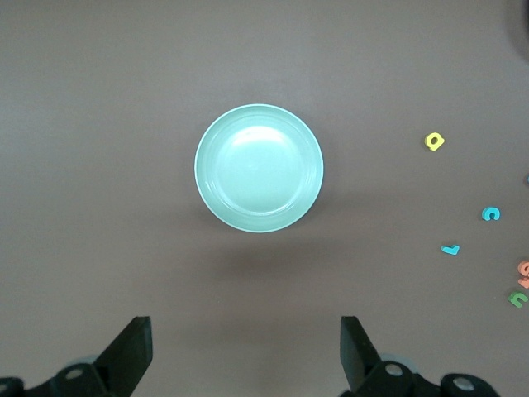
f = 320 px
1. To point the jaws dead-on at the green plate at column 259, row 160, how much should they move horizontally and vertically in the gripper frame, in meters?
Left 0.002 m, then up 0.097 m
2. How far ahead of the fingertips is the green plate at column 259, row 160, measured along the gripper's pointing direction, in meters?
0.355 m
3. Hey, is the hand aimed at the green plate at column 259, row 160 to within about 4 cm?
Nope
